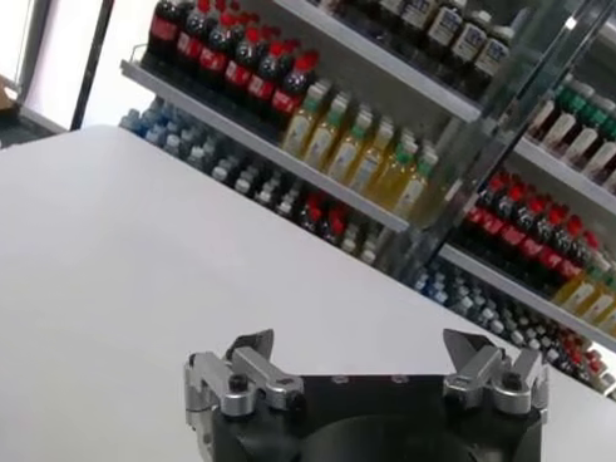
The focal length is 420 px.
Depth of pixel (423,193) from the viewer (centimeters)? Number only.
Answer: 117.6
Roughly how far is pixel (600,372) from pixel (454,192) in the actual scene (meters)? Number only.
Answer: 0.884
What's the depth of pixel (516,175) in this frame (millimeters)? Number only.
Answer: 1363
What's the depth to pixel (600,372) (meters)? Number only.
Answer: 1.319
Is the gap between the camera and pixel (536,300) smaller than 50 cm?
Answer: no
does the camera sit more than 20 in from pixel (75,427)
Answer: no
